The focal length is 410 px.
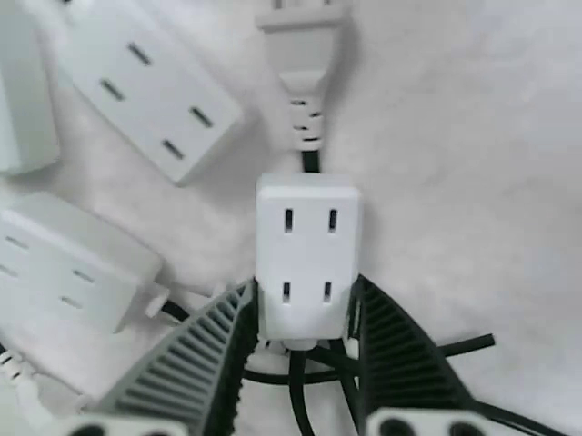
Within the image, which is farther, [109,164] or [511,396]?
[511,396]

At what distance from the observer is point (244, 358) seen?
0.350ft

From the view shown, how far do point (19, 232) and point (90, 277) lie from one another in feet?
0.085

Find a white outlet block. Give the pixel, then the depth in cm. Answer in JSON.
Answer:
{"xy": [307, 245], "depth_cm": 11.6}

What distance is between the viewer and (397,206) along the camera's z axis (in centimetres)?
12.9

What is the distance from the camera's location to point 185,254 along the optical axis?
14.4 centimetres

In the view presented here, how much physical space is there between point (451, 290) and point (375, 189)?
4.5 centimetres

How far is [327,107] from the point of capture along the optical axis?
0.390ft

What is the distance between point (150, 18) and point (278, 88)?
0.038 m

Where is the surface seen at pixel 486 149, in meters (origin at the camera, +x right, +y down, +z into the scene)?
(0.059, -0.018, 0.120)

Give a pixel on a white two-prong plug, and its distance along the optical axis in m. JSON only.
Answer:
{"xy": [300, 36], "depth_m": 0.109}

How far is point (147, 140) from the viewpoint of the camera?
4.64 inches

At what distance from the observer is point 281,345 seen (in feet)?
0.497

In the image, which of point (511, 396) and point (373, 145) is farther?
point (511, 396)

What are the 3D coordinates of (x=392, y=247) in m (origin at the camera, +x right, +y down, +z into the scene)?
(0.036, 0.011, 0.134)

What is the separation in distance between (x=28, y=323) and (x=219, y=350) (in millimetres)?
98

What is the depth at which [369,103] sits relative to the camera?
11.7 cm

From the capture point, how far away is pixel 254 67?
0.118m
